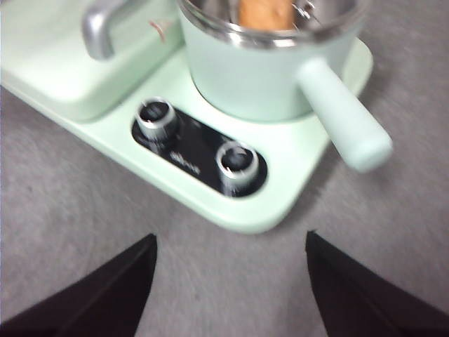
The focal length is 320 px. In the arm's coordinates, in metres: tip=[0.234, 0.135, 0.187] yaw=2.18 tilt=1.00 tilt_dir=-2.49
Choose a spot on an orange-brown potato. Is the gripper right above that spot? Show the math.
Orange-brown potato: pixel (257, 14)
Where the gripper would land: (243, 323)
Error right in the image ~ 0.020 m
Error up in the image ~ 0.205 m
Image right, in the arm's axes = (cos(yaw), sin(yaw)) = (cos(2.18), sin(2.18)) = (-0.572, 0.820)
Image up, in the arm's axes = (-sin(yaw), cos(yaw)) = (-0.820, -0.572)
Move = error right * image right + error up * image up = 0.020 * (-0.572, 0.820) + 0.205 * (-0.820, -0.572) = (-0.180, -0.101) m
Goal = tip + move = (0.234, 0.135) + (-0.180, -0.101) = (0.054, 0.034) m
Distance to move = sqrt((-0.180)**2 + (-0.101)**2) = 0.206 m
Lined up (within 0.02 m)? 0.206 >= 0.02, so no
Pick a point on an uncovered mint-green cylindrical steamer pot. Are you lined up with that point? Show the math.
Uncovered mint-green cylindrical steamer pot: pixel (261, 76)
Where the gripper would land: (243, 323)
Error right in the image ~ 0.020 m
Error up in the image ~ 0.152 m
Image right, in the arm's axes = (cos(yaw), sin(yaw)) = (cos(2.18), sin(2.18)) = (-0.572, 0.820)
Image up, in the arm's axes = (-sin(yaw), cos(yaw)) = (-0.820, -0.572)
Move = error right * image right + error up * image up = 0.020 * (-0.572, 0.820) + 0.152 * (-0.820, -0.572) = (-0.136, -0.071) m
Goal = tip + move = (0.234, 0.135) + (-0.136, -0.071) = (0.098, 0.064) m
Distance to move = sqrt((-0.136)**2 + (-0.071)**2) = 0.153 m
Lined up (within 0.02 m)? 0.153 >= 0.02, so no
